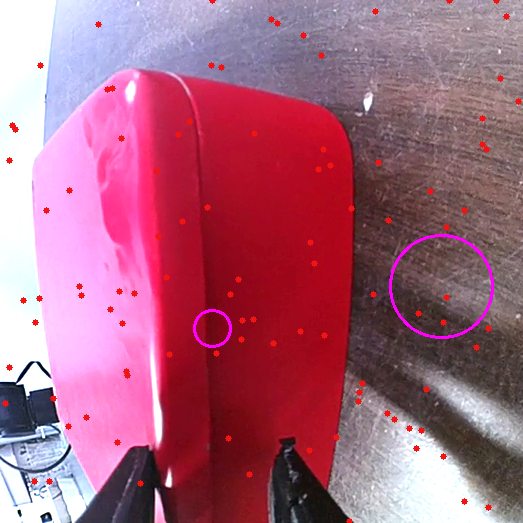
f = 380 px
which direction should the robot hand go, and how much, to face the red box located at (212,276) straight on Left by 0 centimeters, up by 5 centimeters.
